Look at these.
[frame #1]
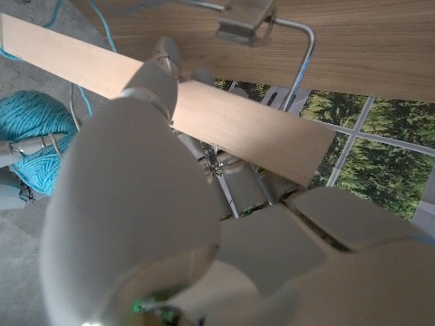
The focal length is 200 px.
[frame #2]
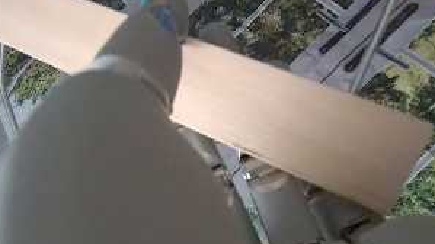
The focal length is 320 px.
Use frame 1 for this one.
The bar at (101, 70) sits 14.4 cm from the camera.
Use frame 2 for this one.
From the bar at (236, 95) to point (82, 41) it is 7.7 cm.
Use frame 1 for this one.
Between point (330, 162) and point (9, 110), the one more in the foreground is point (9, 110).
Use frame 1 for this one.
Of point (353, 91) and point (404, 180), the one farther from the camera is point (353, 91).
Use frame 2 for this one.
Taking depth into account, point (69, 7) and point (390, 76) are 43.8 cm apart.
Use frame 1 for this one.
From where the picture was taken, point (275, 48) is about 47.3 cm away.
